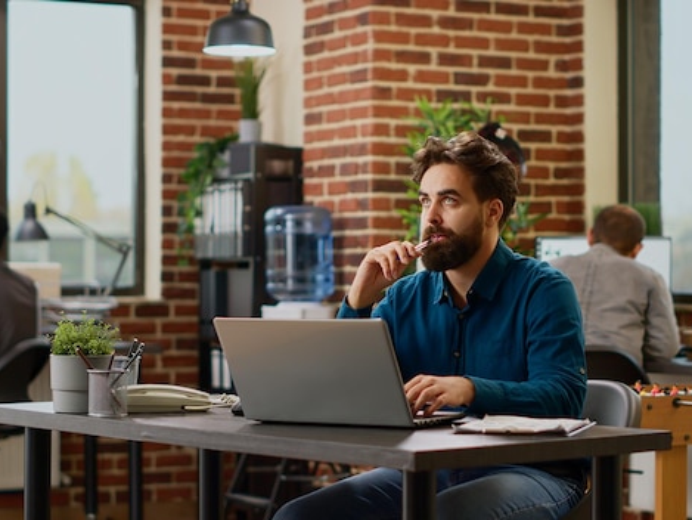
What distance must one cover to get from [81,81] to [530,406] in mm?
4945

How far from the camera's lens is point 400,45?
643 cm

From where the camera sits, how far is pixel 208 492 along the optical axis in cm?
337

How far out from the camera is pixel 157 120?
25.0 feet

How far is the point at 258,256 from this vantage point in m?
6.90

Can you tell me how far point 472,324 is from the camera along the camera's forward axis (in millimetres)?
3322

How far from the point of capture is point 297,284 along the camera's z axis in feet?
22.1

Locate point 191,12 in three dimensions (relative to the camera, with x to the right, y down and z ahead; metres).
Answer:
(-0.73, -1.16, 7.61)

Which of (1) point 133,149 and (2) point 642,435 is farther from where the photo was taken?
(1) point 133,149

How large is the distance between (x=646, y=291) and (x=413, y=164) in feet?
8.29

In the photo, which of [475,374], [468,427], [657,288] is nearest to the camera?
[468,427]

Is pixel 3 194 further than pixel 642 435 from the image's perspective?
Yes

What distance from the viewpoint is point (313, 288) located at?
6.68 metres

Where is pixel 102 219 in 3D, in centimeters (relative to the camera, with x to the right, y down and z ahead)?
(-115, -19, 766)

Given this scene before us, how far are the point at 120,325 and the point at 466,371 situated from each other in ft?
14.4

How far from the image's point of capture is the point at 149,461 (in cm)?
751

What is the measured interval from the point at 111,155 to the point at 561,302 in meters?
4.73

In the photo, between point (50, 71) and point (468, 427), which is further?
point (50, 71)

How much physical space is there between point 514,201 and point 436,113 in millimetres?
2967

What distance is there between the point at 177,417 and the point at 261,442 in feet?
1.38

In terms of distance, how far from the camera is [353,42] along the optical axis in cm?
649

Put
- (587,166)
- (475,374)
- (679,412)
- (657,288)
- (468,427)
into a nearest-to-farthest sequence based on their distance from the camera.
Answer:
(468,427), (475,374), (679,412), (657,288), (587,166)

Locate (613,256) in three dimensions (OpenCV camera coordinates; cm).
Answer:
(96, -1, 579)
